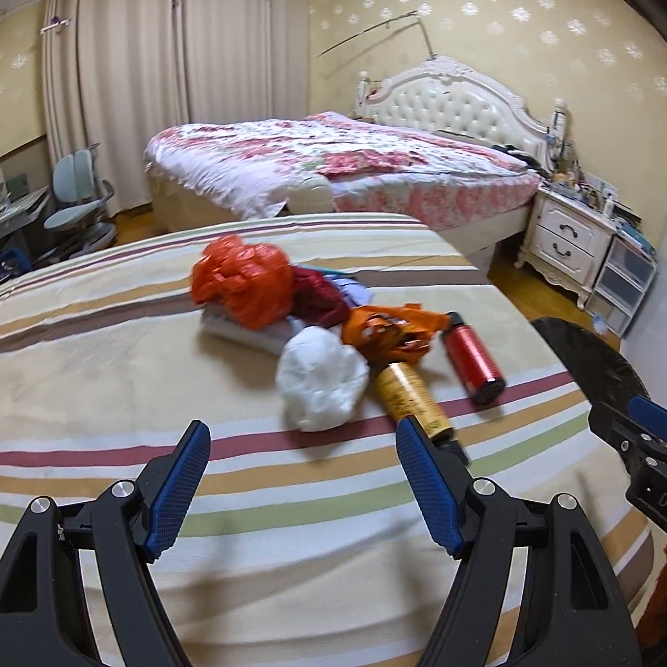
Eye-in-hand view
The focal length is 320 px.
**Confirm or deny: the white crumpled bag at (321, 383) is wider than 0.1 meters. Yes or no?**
No

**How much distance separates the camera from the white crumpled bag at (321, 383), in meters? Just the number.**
0.153

